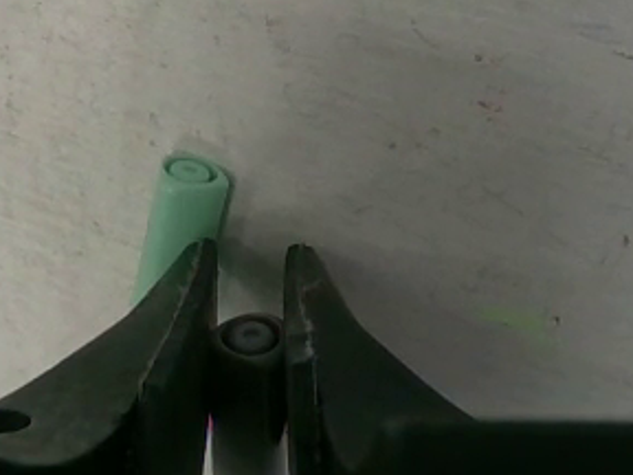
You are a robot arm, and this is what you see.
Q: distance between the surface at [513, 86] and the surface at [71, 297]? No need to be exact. 4 inches
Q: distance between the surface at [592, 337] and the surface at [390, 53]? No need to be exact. 2 inches
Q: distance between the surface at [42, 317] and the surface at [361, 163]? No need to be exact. 3 inches
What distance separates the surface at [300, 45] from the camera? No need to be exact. 5 inches
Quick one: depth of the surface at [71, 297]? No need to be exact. 7 inches
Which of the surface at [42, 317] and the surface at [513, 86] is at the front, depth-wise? The surface at [513, 86]
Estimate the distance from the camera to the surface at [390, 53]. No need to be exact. 5 inches
